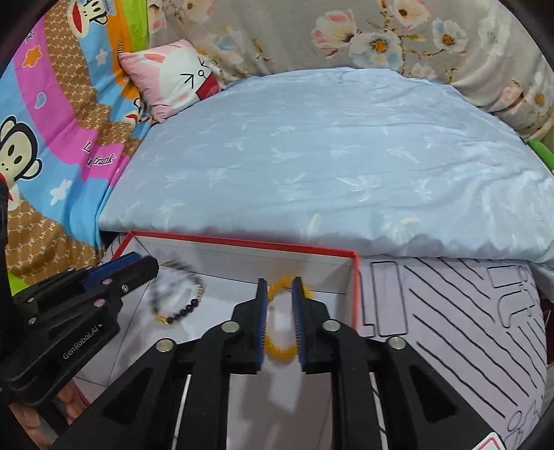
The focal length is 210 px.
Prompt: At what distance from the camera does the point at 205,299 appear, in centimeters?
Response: It's roughly 20.1 cm from the lens.

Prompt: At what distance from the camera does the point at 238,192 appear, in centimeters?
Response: It's roughly 25.0 cm from the lens.

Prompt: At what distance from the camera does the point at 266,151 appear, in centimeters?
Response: It's roughly 30.4 cm from the lens.

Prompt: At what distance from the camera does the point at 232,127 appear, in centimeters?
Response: It's roughly 39.3 cm from the lens.

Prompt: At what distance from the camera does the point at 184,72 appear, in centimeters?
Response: It's roughly 56.0 cm from the lens.

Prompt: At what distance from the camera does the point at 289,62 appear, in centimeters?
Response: It's roughly 66.5 cm from the lens.

